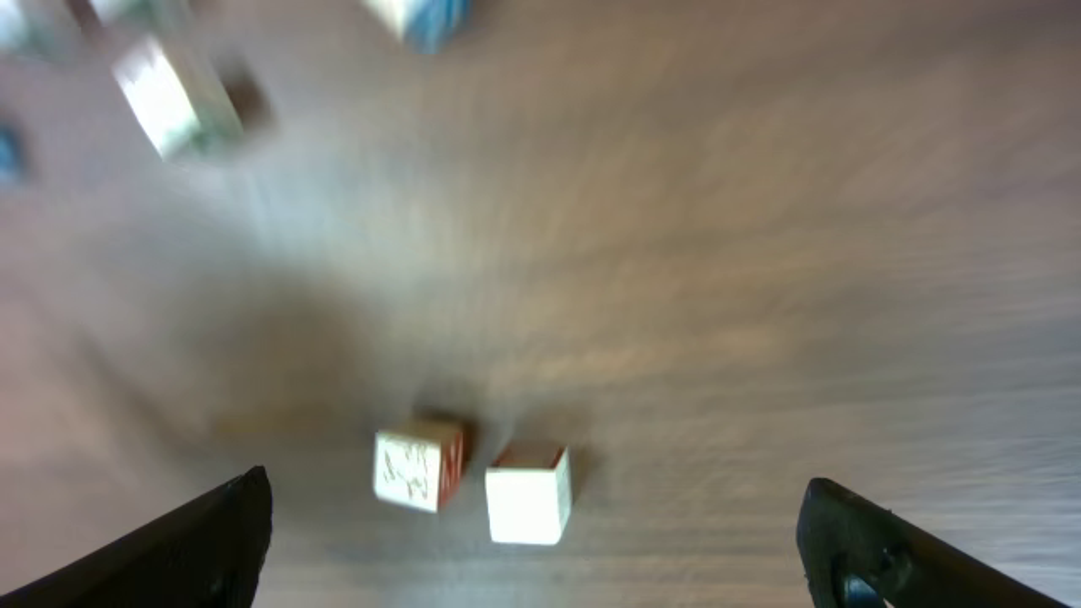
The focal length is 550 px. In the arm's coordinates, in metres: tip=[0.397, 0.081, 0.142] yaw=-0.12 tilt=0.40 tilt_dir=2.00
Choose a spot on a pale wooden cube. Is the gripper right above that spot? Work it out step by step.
Pale wooden cube: pixel (527, 480)
Where the gripper would land: (612, 351)
Error right in the image: about -0.032 m
Error up in the image: about -0.051 m
Image right, in the arm's axes = (cos(yaw), sin(yaw)) = (cos(-0.12), sin(-0.12)) = (0.993, -0.120)
Image up, in the arm's axes = (-sin(yaw), cos(yaw)) = (0.120, 0.993)
Move = error right * image right + error up * image up = -0.032 * (0.993, -0.120) + (-0.051) * (0.120, 0.993) = (-0.038, -0.047) m
Goal = tip + move = (0.397, 0.081) + (-0.038, -0.047) = (0.359, 0.034) m
Distance to move = sqrt((-0.038)^2 + (-0.047)^2) = 0.060 m
Lined up (within 0.02 m)? 0.060 >= 0.02, so no
